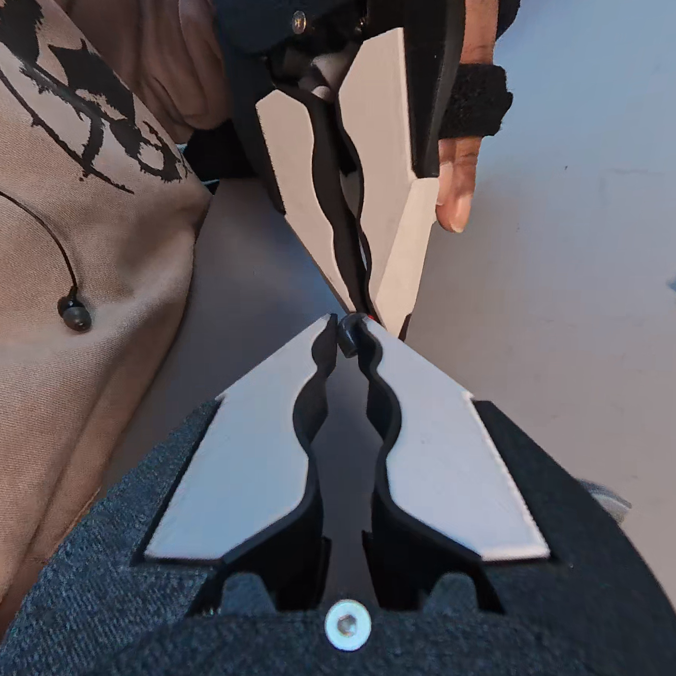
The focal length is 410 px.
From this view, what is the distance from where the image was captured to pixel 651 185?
0.184 metres

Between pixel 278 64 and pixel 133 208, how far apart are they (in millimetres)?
156

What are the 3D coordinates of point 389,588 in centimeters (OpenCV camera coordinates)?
(1.9, 9.4, 14.6)

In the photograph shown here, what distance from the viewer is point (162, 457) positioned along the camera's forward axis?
80mm

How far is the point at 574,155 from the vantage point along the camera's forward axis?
0.210 metres

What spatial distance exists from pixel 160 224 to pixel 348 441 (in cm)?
19.9

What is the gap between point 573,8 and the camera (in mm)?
267

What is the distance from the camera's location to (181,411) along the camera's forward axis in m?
0.236

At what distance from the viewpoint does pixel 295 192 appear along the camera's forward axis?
161 mm

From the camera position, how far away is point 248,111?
164 mm

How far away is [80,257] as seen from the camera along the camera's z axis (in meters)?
0.234

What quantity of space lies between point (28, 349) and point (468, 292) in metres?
0.212

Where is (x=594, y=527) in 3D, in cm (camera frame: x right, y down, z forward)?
(4.2, 3.2, 6.4)

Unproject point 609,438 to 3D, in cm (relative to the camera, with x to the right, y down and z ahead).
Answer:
(9.7, 3.6, 14.1)

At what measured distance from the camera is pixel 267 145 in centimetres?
16.3
